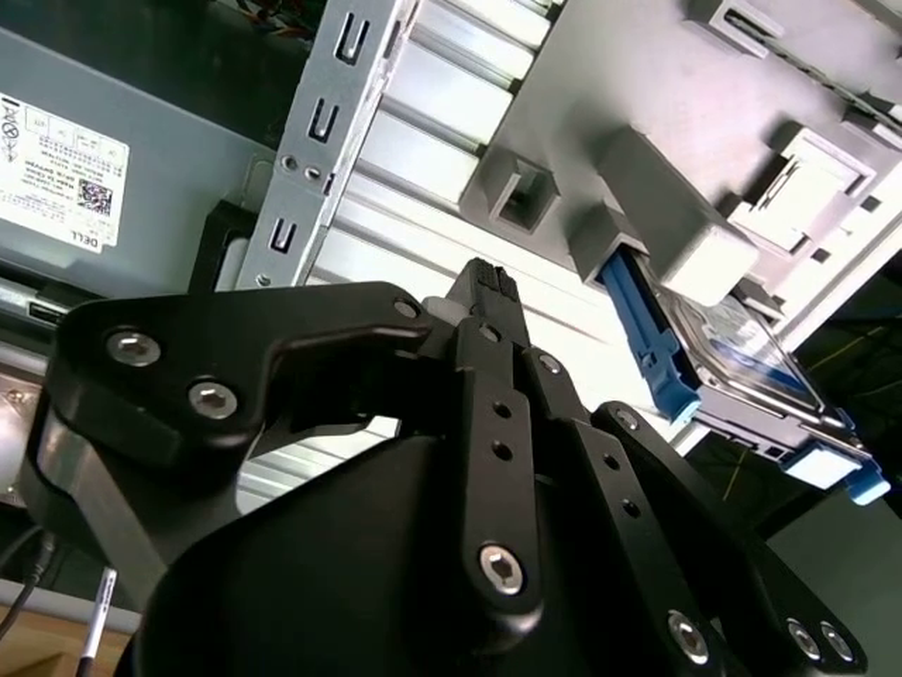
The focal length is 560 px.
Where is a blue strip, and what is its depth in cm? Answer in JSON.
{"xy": [653, 346], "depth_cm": 25.3}
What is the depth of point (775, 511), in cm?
176.6
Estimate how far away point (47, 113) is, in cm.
16.3
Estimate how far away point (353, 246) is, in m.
0.362
